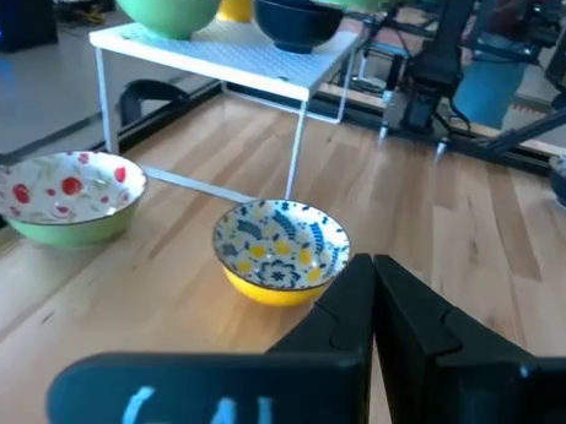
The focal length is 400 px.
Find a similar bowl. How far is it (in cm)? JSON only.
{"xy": [176, 9], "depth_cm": 38.9}
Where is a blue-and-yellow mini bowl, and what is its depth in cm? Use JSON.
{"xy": [280, 240], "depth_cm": 40.1}
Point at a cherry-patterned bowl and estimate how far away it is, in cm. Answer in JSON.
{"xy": [64, 196], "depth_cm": 39.0}
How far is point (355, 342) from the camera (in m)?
0.060
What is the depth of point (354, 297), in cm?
7.7
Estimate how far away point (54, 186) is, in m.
0.386
